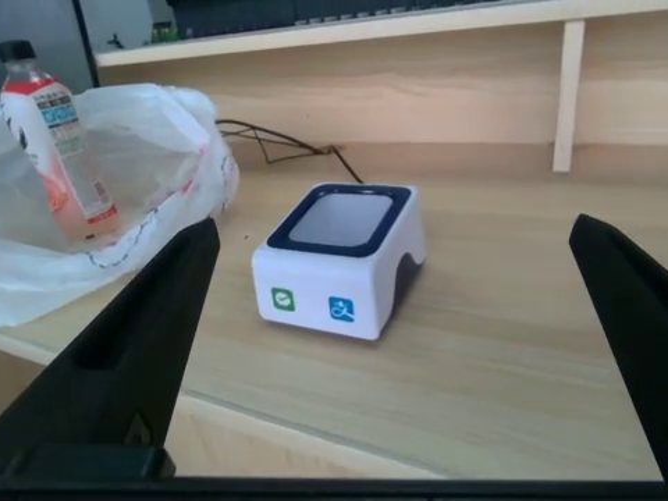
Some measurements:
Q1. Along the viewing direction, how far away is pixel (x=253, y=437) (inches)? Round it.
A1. Its depth is about 11 in.

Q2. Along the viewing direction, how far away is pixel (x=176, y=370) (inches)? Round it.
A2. Its depth is about 4 in.

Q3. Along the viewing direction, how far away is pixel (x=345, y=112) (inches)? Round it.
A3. Its depth is about 28 in.

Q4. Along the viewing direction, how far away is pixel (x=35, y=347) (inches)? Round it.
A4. Its depth is about 15 in.

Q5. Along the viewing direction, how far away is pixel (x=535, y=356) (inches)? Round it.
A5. Its depth is about 11 in.

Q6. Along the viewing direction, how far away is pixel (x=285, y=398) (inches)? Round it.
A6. Its depth is about 12 in.

